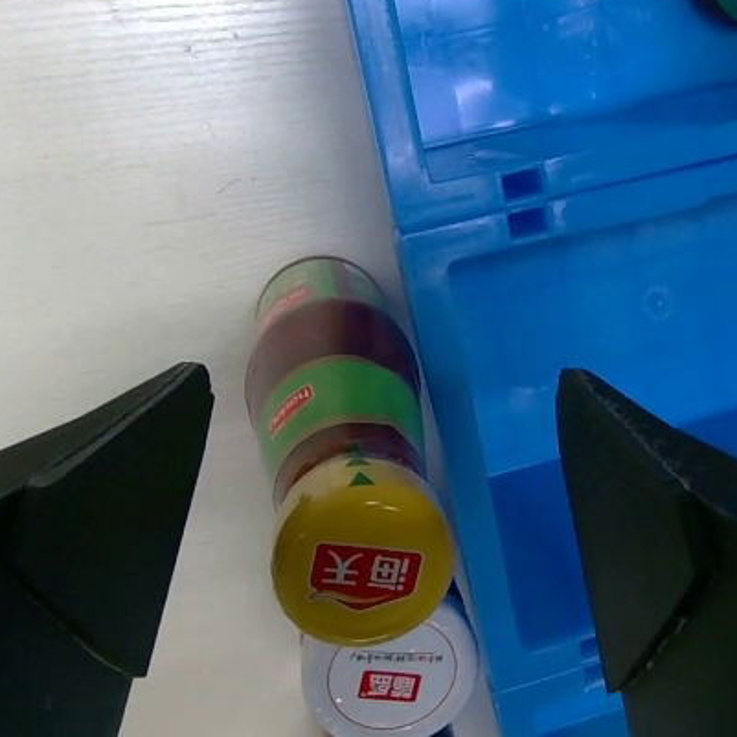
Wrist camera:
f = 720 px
Prompt: how far till the fingertips are even with the blue bin near column 605, row 184
[cm] Leave out the unit.
Response: 7.0

Prompt: Quick check: the white-lidded jar near column 408, row 686 or the yellow cap near column 364, row 554, which is closer to the claw?
Response: yellow cap

Prompt: Relative to my gripper, is the blue bin near column 605, row 184 on the left or the right?
Response: right

